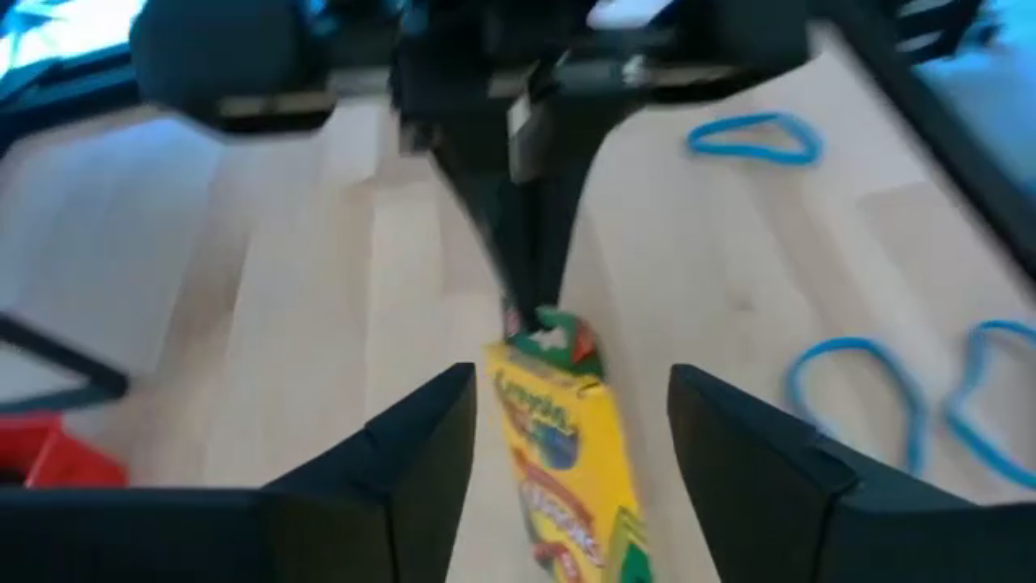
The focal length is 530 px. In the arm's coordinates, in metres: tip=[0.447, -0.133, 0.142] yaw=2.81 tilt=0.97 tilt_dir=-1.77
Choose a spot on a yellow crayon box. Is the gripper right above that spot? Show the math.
Yellow crayon box: pixel (562, 423)
Spot straight below the gripper: (591, 457)
Error right in the image ≈ -0.008 m
Error up in the image ≈ 0.011 m
Image right, in the arm's axes = (cos(yaw), sin(yaw)) = (cos(2.81), sin(2.81)) = (-0.946, 0.326)
Image up, in the arm's axes = (-sin(yaw), cos(yaw)) = (-0.326, -0.946)
Move = error right * image right + error up * image up = -0.008 * (-0.946, 0.326) + 0.011 * (-0.326, -0.946) = (0.004, -0.013) m
Goal = tip + move = (0.447, -0.133) + (0.004, -0.013) = (0.451, -0.146) m
Distance to move = sqrt(0.004^2 + (-0.013)^2) = 0.014 m
Lined up (within 0.02 m)? 0.014 < 0.02, so yes
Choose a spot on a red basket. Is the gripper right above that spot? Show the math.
Red basket: pixel (44, 454)
Spot straight below the gripper: (591, 457)
Error right in the image ≈ -0.252 m
Error up in the image ≈ 0.029 m
Image right, in the arm's axes = (cos(yaw), sin(yaw)) = (cos(2.81), sin(2.81)) = (-0.946, 0.326)
Image up, in the arm's axes = (-sin(yaw), cos(yaw)) = (-0.326, -0.946)
Move = error right * image right + error up * image up = -0.252 * (-0.946, 0.326) + 0.029 * (-0.326, -0.946) = (0.229, -0.110) m
Goal = tip + move = (0.447, -0.133) + (0.229, -0.110) = (0.676, -0.243) m
Distance to move = sqrt(0.229^2 + (-0.110)^2) = 0.254 m
Lined up (within 0.02 m)? 0.254 >= 0.02, so no
